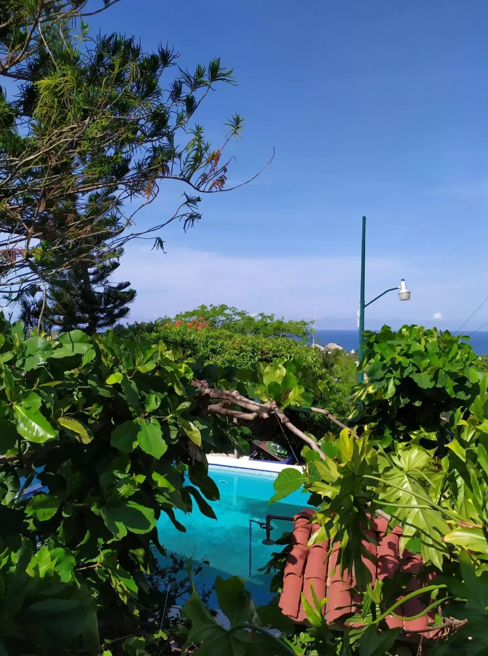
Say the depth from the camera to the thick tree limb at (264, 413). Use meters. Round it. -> 3.60
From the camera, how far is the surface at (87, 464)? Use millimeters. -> 3649
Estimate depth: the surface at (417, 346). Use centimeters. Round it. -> 513
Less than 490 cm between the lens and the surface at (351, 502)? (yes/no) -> yes
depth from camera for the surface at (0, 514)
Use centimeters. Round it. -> 346
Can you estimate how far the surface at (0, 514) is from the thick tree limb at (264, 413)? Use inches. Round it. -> 69
